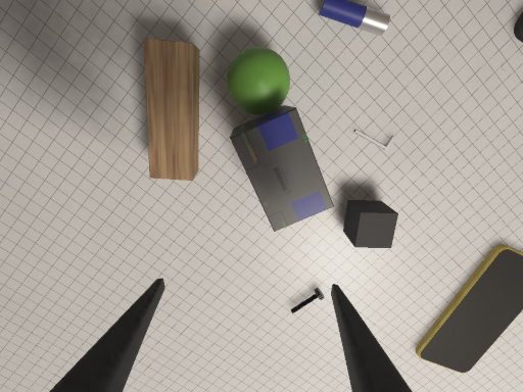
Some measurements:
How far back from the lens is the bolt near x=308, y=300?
29.1 cm
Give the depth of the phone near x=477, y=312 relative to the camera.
30.7 cm
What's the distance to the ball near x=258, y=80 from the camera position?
18.9 cm
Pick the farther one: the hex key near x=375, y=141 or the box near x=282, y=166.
the hex key
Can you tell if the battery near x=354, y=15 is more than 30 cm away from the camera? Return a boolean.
false
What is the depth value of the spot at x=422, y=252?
28.9 cm
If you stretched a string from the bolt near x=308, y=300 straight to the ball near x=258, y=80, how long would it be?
21.2 cm
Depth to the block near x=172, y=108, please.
20.5 cm
